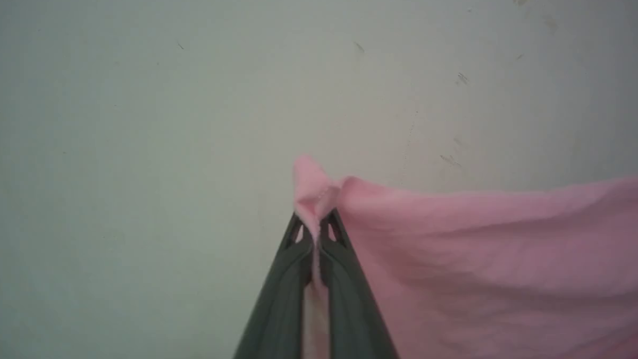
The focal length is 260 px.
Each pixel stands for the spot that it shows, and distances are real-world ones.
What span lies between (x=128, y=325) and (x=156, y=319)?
5.5 centimetres

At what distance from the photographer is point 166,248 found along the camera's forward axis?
37.5 centimetres

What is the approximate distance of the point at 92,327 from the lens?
0.44 m

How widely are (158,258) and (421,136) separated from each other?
39.4cm

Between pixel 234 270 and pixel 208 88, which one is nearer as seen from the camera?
pixel 208 88

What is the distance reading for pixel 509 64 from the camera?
27.3cm

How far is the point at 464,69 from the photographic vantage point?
0.910ft

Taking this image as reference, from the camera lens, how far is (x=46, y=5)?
287 millimetres

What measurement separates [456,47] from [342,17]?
0.13 metres

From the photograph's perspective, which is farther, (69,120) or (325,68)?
(69,120)

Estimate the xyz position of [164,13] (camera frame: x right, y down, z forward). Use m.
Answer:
(-0.171, -0.184, 0.280)

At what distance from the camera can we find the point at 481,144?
0.30 metres

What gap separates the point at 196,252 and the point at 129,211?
106mm

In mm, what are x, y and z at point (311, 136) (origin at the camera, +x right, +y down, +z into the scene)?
(-9, -51, 311)

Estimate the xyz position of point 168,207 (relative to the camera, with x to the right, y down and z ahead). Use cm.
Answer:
(-20.2, 3.8, 35.4)

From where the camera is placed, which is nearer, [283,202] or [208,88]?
[208,88]

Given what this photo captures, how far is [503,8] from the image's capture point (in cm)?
25.7

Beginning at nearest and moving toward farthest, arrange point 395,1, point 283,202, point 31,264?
point 395,1
point 283,202
point 31,264

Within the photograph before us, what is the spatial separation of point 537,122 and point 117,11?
494mm

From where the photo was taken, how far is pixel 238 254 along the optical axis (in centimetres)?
37.0

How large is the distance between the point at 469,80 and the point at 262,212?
0.958 feet

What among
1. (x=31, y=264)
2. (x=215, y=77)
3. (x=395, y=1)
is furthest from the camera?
(x=31, y=264)

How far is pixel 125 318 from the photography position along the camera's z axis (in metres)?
0.42
